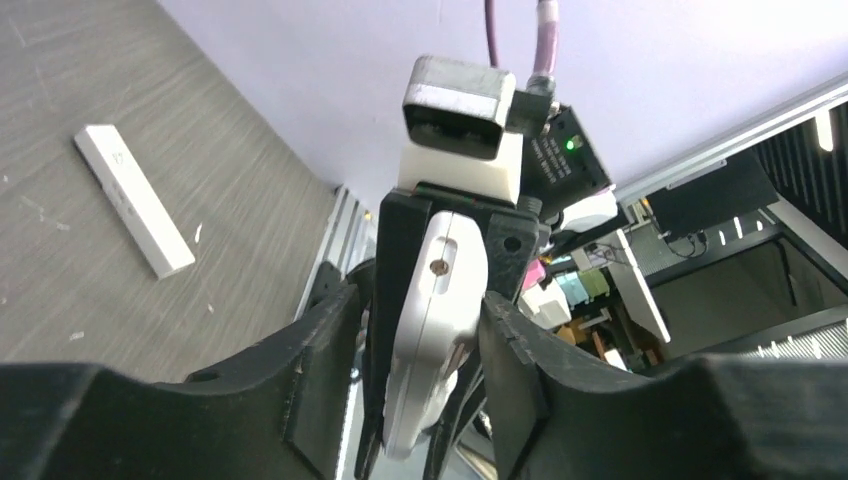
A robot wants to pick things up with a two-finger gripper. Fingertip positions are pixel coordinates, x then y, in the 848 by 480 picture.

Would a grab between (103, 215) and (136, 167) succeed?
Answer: Yes

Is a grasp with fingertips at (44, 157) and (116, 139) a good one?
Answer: No

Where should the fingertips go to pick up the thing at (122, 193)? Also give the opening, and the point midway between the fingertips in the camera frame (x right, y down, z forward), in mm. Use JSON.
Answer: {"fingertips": [[94, 214], [156, 190]], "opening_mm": 76, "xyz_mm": [-286, -38, 414]}

